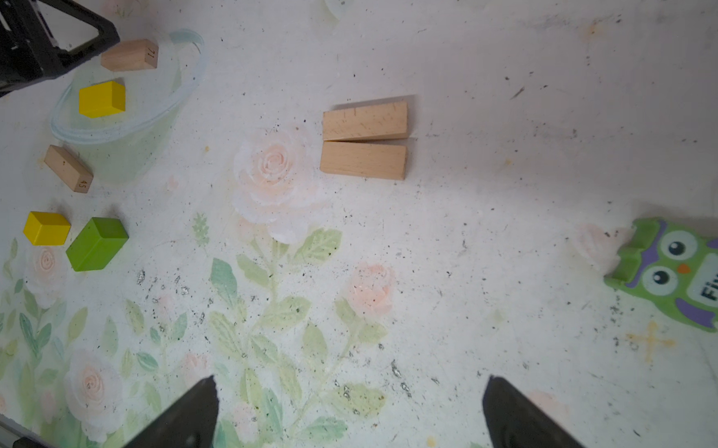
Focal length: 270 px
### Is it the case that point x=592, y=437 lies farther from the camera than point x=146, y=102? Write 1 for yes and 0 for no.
0

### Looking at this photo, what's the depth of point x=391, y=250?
Around 241 mm.

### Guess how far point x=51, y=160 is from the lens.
It's about 356 mm away.

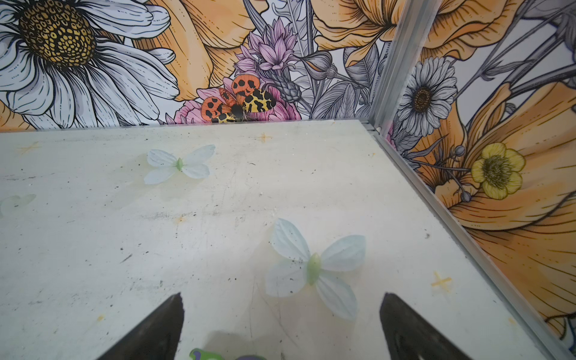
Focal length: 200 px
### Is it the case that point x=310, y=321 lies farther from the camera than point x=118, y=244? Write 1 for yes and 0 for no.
0

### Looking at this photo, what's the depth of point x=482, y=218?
Around 272 mm.

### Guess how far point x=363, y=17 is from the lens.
It's about 345 mm away.

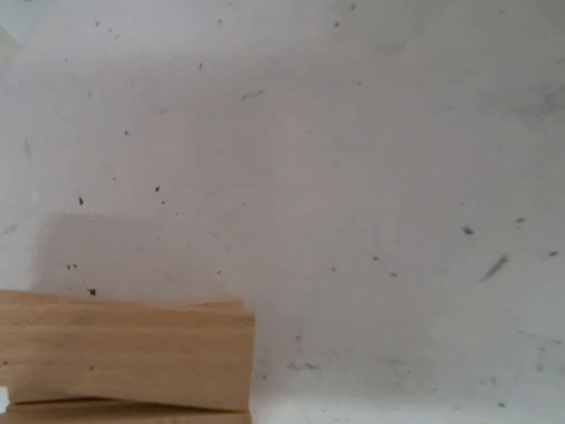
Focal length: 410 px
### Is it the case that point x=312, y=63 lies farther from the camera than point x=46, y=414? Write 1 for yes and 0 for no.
1

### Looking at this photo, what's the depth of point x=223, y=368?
Around 105 mm.

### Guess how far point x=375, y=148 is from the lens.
It's about 154 mm away.

